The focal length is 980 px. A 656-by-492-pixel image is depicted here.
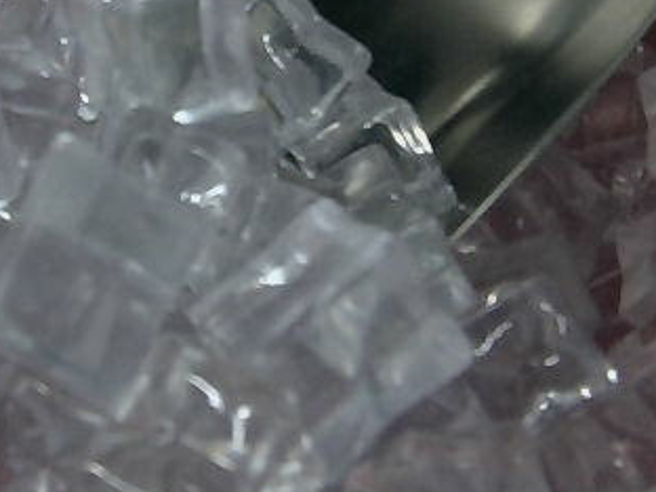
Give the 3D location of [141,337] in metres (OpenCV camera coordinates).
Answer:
(-0.023, 0.011, 0.121)

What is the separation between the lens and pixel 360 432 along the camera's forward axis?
0.12 meters

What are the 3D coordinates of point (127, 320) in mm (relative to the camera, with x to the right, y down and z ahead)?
(-25, 9, 121)

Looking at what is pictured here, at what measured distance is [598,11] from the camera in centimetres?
18.9

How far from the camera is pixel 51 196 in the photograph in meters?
0.12

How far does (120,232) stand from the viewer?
4.88 inches

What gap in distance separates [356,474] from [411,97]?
0.305ft

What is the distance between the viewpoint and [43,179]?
0.411 ft

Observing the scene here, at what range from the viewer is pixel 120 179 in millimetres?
127

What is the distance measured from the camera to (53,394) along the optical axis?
4.69 inches

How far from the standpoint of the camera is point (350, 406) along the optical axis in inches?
4.77

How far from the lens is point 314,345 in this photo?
0.402ft

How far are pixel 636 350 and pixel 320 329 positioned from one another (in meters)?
0.06

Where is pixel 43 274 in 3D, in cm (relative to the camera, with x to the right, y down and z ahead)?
(-3.6, 0.4, 12.2)
